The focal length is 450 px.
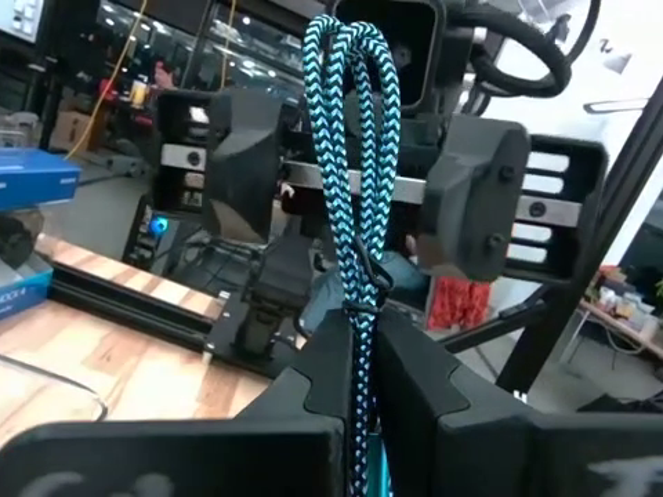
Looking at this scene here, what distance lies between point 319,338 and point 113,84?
14.395 feet

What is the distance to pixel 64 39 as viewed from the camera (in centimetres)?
368.9

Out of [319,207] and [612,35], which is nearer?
[319,207]

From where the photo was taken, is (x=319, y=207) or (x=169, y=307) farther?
(x=169, y=307)

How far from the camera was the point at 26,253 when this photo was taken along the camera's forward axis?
0.509 m

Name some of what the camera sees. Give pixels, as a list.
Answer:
- teal cable [351,193]

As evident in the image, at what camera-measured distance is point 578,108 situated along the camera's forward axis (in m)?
3.972

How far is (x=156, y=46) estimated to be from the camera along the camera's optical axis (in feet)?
12.785

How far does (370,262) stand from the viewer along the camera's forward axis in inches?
3.89

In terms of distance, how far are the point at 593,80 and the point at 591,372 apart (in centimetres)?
249.2

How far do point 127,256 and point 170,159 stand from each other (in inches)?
101.21

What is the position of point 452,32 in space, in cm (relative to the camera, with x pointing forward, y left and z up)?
(19.1, -5.1, 9.2)

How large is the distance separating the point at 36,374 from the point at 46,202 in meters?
0.188

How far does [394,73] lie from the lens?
0.103 metres

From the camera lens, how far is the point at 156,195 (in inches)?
7.82

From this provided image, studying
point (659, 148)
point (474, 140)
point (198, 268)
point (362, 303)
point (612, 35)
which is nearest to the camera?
point (362, 303)

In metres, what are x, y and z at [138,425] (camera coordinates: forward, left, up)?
(0.035, 0.015, -0.014)

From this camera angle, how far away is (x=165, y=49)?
154.43 inches
